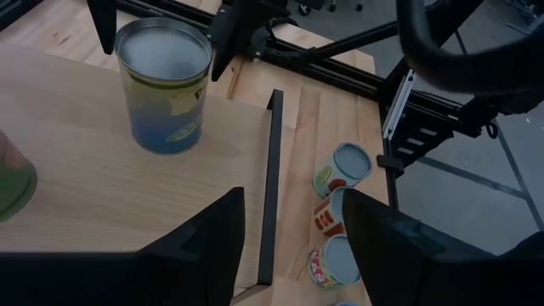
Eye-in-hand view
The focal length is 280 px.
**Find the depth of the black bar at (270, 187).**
around 24 cm

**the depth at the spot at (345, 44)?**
around 56 cm

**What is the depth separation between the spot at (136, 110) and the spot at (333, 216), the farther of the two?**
around 18 cm

